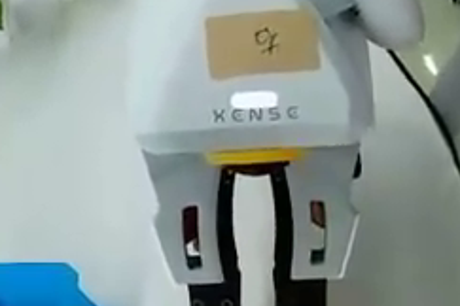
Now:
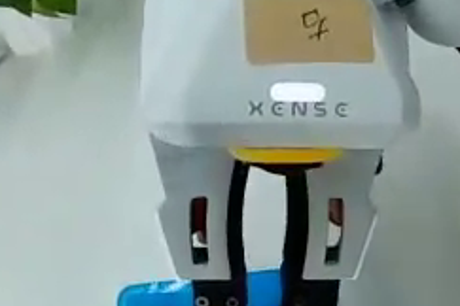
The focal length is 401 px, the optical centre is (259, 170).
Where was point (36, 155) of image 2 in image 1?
out of view
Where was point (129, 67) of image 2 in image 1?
[38, 80]
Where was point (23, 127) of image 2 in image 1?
out of view
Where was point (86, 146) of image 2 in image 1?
out of view
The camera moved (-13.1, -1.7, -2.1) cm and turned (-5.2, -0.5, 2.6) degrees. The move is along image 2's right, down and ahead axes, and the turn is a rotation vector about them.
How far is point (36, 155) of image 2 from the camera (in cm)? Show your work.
Match in image 1: out of view, so can't triangulate
Depth: about 40.4 cm
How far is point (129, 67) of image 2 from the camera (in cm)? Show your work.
Match in image 1: (38, 80)
Lens distortion: too large to triangulate
Depth: about 47.2 cm
